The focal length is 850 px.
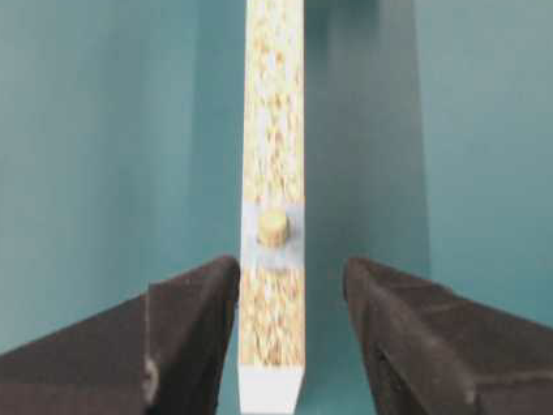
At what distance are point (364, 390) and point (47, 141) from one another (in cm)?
12.7

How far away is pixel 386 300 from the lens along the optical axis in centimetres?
12.4

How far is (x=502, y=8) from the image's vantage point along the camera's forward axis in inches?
11.61

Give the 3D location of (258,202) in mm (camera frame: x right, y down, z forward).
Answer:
(-4, -1, 212)

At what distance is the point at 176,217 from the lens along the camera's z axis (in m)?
0.263

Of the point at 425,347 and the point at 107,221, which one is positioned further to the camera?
the point at 107,221

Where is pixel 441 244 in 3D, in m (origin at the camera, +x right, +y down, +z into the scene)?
(0.051, 0.012, 0.264)

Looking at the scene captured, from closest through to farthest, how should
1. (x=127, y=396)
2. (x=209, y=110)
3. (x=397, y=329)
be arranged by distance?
(x=127, y=396) → (x=397, y=329) → (x=209, y=110)

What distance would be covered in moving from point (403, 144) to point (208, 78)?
0.223ft

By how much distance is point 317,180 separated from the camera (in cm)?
27.2

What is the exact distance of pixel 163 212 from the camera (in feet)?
0.863

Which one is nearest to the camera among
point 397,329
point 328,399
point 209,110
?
point 397,329

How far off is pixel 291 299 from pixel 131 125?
0.327ft

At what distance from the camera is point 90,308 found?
25.1cm

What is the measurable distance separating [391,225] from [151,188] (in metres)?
0.076

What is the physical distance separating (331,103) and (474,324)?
17.6 centimetres

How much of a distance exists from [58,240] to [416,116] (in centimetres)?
12.0

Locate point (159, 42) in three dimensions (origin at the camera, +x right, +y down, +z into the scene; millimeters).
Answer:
(-39, -56, 289)

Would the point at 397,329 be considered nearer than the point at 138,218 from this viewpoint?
Yes

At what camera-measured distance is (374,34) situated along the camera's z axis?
0.289 m

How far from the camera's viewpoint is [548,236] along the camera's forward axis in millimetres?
267

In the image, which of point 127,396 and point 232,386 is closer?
point 127,396

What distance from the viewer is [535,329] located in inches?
4.24
